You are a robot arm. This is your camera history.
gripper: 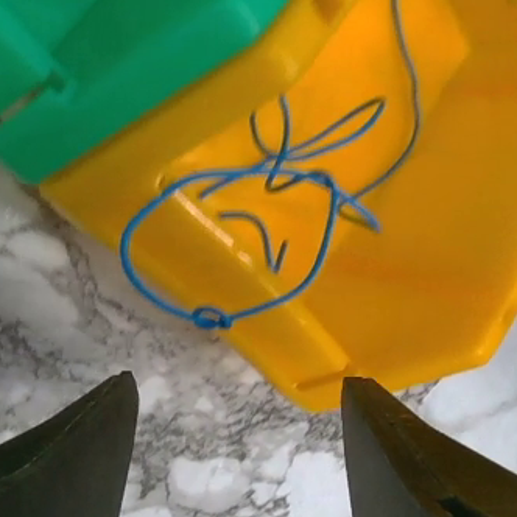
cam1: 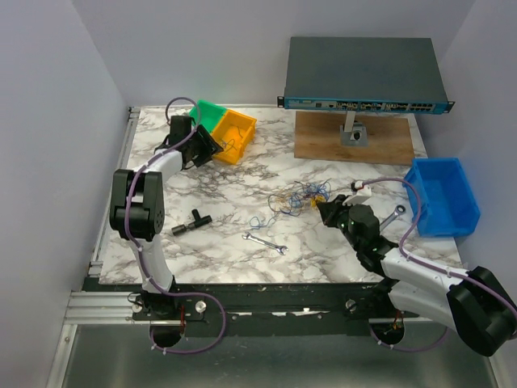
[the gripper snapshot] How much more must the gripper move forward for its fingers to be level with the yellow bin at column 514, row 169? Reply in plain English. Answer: The forward distance from the fingertips along the gripper's pointing direction to the yellow bin at column 514, row 169 is 9.1 centimetres.
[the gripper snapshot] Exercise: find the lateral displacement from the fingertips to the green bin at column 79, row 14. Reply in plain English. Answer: I need to move sideways to line up with the green bin at column 79, row 14, and the move is 4.4 centimetres to the left.
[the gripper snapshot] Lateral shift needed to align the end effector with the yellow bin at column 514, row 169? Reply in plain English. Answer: Centering the tool tip on the yellow bin at column 514, row 169 calls for a sideways translation of 9.1 centimetres to the right.
